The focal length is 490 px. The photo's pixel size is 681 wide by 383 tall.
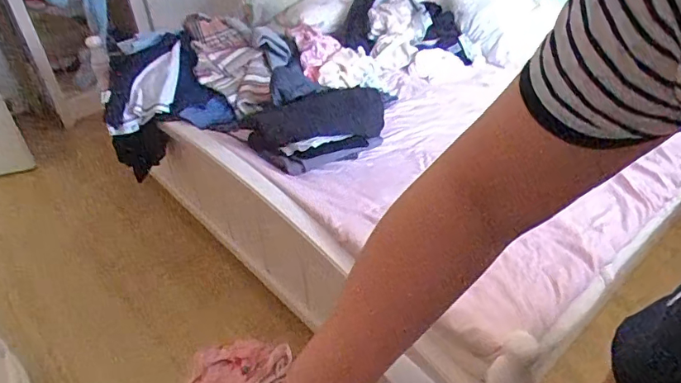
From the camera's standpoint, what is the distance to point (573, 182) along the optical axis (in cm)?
33.0

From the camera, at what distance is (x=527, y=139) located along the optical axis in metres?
0.336

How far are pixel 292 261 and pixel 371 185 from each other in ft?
0.843

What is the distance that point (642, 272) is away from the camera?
4.230ft

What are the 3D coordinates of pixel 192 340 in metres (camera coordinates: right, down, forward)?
(-0.376, 0.379, 1.237)

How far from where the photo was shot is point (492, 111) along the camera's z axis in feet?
1.125

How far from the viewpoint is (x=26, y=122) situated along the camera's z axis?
1.952 metres

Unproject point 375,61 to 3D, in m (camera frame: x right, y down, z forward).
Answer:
(0.112, -0.415, 1.554)

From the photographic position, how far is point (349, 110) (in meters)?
1.273

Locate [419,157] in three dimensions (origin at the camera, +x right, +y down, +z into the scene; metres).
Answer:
(0.197, -0.086, 1.216)

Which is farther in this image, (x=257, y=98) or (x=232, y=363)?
(x=257, y=98)

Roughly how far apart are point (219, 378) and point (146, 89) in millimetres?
760

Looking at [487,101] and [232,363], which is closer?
[232,363]

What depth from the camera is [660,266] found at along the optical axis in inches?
49.67

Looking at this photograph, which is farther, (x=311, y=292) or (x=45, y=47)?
(x=45, y=47)

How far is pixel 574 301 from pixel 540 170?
64.6 cm

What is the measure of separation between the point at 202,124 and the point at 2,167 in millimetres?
1203

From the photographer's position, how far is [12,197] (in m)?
1.583

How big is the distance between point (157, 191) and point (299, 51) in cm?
64.8

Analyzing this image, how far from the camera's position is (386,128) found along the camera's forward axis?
1.281m

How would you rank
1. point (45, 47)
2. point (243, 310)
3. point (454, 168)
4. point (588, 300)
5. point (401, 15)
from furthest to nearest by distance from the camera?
point (45, 47) > point (401, 15) > point (243, 310) > point (588, 300) > point (454, 168)

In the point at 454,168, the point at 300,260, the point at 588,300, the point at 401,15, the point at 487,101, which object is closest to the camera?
the point at 454,168

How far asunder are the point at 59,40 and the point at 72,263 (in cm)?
87.6
